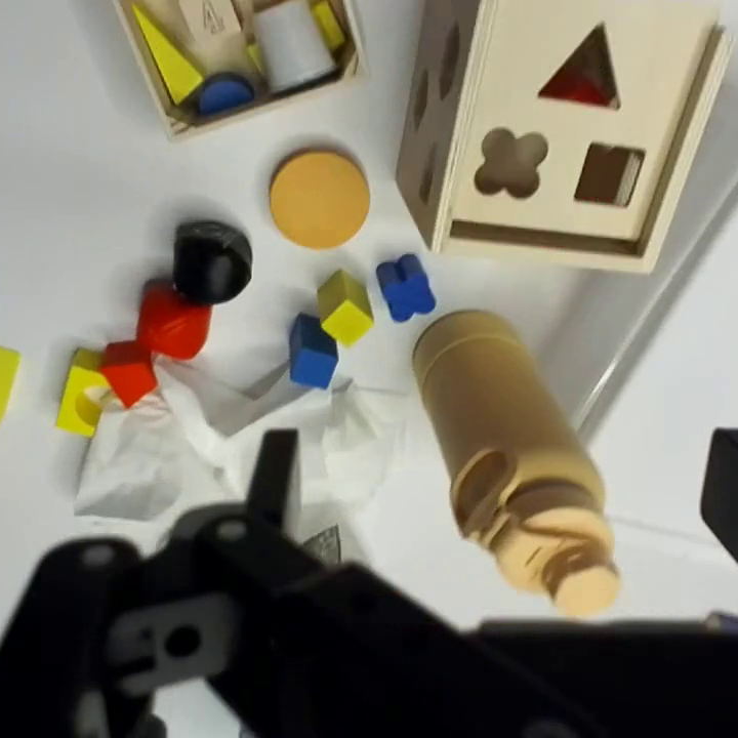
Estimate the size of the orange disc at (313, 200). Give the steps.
Physical span ≈ 7.1 cm
Edges: (270, 200), (369, 200)
Span in the image = 369 - 270 = 99 px
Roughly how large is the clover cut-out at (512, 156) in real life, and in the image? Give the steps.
Physical span ≈ 3.0 cm
Edges: (506, 191), (516, 136)
Span in the image = √((516 - 506)² + (191 - 136)²) = 56 px
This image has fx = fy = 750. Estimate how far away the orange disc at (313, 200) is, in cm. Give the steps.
Depth = focal length × physical span / span in the image = 750 × 7.1 / 99 = 53.8 cm
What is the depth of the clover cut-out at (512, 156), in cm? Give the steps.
Depth = focal length × physical span / span in the image = 750 × 3.0 / 56 = 40.2 cm
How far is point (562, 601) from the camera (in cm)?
43.0
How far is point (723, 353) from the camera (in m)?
0.523
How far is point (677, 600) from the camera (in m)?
0.798
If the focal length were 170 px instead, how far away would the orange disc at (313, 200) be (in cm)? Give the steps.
Depth = focal length × physical span / span in the image = 170 × 7.1 / 99 = 12.2 cm
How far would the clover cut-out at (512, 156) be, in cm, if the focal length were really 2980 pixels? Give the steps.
Depth = focal length × physical span / span in the image = 2980 × 3.0 / 56 = 159.6 cm
